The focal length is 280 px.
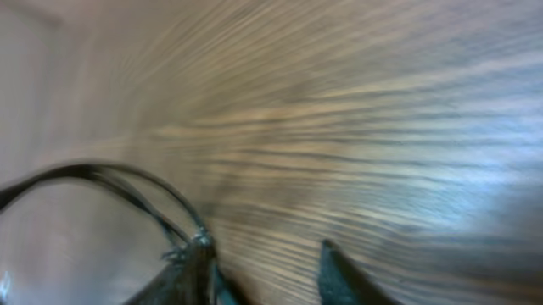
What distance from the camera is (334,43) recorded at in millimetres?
168

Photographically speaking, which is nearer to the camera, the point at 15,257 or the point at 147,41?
the point at 147,41

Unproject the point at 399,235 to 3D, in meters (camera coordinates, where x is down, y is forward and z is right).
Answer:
(0.039, 0.129, 0.061)

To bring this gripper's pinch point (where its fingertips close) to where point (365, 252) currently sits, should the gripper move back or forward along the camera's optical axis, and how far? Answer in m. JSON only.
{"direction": "forward", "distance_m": 0.043}

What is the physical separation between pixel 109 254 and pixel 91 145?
0.650ft

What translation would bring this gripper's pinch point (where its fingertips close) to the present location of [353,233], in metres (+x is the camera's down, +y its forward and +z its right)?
(0.008, 0.048, 0.044)

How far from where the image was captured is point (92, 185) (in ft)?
1.355

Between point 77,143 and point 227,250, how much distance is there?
1.452 feet

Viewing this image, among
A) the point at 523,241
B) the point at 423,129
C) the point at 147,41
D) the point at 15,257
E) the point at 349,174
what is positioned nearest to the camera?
the point at 523,241

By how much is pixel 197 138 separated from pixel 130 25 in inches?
10.98

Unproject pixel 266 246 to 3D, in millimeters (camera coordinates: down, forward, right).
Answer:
(62, 179, -2)

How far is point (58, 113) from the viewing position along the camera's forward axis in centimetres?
63.4

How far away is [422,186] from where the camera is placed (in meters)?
0.126

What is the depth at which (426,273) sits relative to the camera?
0.119 metres

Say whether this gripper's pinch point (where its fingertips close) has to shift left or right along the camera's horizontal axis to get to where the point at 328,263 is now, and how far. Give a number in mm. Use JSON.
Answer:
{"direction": "right", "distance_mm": 17}

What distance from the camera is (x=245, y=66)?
22.0cm

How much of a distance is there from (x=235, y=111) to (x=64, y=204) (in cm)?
46.1

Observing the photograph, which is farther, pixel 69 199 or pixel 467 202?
pixel 69 199

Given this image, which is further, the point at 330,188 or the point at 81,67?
the point at 81,67

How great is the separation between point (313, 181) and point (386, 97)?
0.201ft

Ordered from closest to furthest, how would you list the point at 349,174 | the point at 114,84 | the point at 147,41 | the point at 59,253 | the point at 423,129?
the point at 423,129 → the point at 349,174 → the point at 147,41 → the point at 114,84 → the point at 59,253

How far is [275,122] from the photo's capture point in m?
0.190

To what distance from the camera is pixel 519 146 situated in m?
0.106

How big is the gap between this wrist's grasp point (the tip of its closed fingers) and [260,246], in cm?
9.2

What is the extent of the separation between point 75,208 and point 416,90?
1.693 feet

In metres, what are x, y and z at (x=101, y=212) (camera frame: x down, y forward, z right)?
(0.083, 0.372, -0.228)

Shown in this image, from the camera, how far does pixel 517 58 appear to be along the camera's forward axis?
11.0cm
